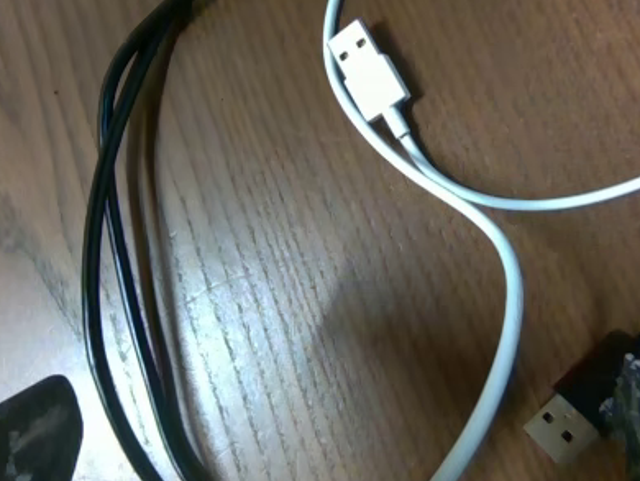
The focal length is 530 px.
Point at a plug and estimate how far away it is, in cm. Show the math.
Location: (374, 84)
Opposite edges: (342, 30), (393, 116)
Apparent span = √((393 − 342)² + (116 − 30)²) = 100 px
Real span ≈ 2.8 cm
Distance from the camera = focal length × real span ÷ apparent span = 530 × 2.8 ÷ 100 = 14.8 cm
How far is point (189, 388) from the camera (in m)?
0.161
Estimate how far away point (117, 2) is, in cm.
17.2
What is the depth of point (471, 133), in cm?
14.8
